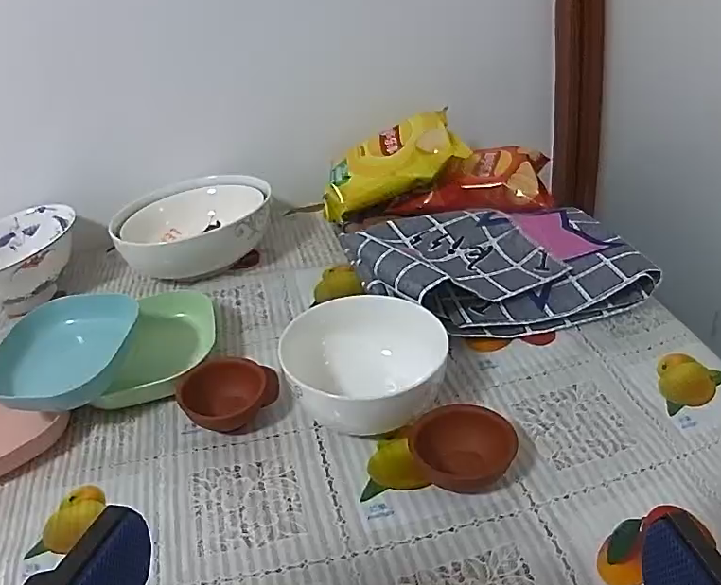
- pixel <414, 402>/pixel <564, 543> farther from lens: pixel <414, 402>
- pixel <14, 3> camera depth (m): 0.576
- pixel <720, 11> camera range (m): 0.488
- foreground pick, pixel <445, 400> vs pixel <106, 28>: pixel <445, 400>
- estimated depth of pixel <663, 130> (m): 0.638
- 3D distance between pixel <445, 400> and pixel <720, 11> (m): 0.506
